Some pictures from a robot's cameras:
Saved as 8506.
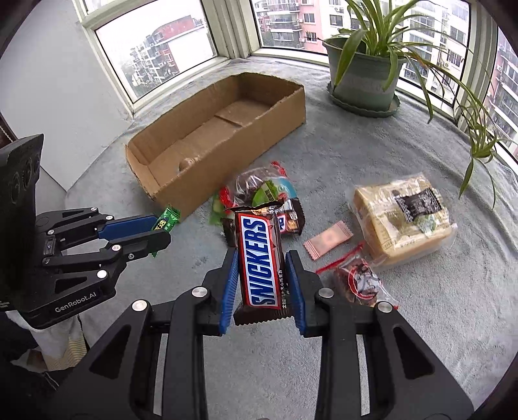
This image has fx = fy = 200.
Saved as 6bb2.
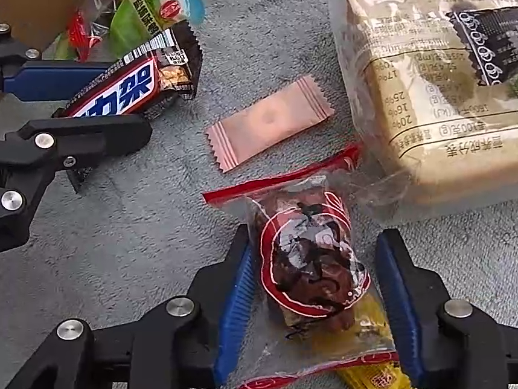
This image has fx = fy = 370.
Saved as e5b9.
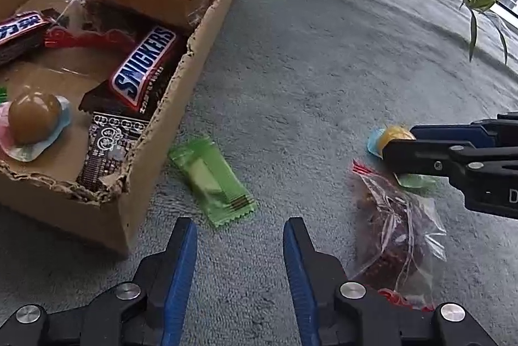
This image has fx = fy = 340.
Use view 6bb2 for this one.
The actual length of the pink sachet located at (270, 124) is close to five centimetres.
